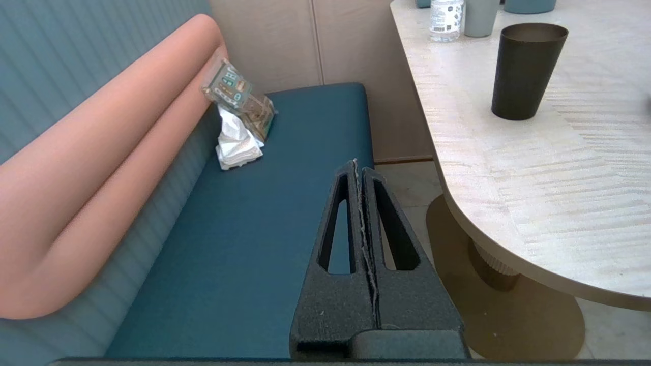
Give a pixel on any cup, and its distance along the optical axis in inches.

<526, 69>, 17.2 inches

